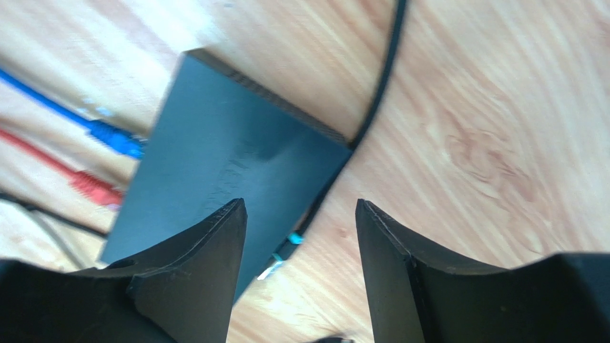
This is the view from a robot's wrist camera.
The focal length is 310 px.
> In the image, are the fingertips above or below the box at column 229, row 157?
below
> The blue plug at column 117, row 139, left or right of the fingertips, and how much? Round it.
left by 11 cm
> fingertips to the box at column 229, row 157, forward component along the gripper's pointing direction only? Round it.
3 cm
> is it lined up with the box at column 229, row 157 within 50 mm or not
yes
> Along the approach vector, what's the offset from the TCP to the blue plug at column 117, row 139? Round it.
5 cm
